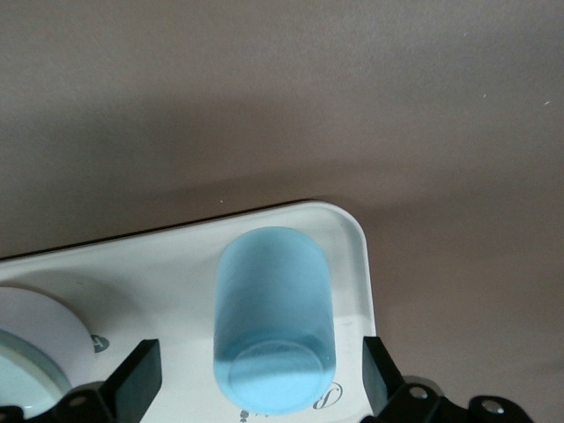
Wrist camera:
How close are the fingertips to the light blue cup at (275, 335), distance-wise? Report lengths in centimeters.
3.0 centimeters
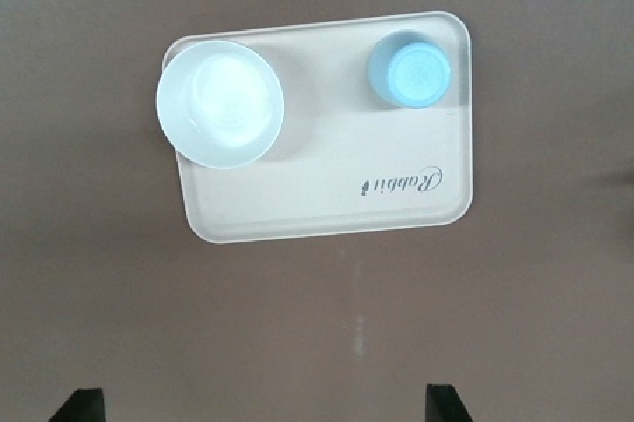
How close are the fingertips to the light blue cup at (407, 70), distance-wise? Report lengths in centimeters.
34.8 centimeters
